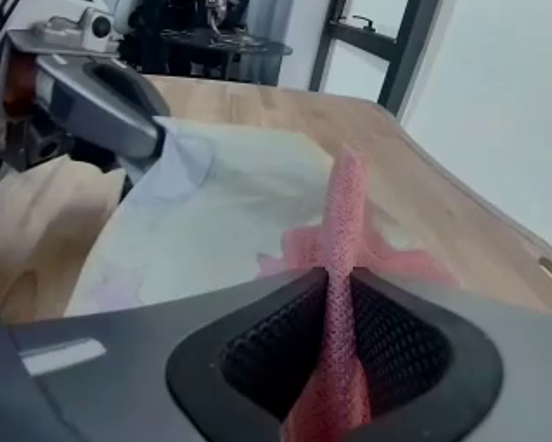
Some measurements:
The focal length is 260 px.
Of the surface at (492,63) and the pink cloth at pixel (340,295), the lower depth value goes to the pink cloth at pixel (340,295).
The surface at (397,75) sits 850 millimeters from the camera.
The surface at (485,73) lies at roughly 561 millimeters from the camera.
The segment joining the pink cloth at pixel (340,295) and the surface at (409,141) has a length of 533 millimeters.
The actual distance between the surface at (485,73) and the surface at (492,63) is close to 43 millimeters.
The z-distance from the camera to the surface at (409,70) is 832 millimeters.
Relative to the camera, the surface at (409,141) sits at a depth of 517 millimeters.
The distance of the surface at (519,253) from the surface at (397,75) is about 871 millimeters.
